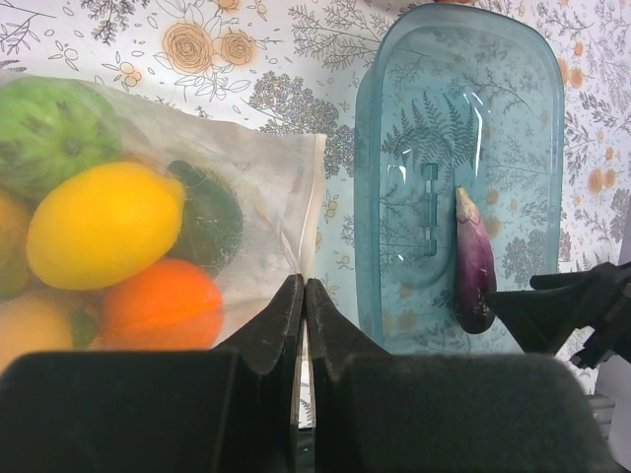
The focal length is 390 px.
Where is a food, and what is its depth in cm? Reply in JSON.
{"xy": [165, 307], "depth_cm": 25.0}
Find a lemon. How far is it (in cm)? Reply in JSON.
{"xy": [110, 221], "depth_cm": 21.5}
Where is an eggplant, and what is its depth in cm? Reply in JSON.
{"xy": [476, 281], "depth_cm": 44.0}
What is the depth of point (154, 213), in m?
0.231
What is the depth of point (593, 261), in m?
0.612
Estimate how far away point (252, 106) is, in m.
0.341
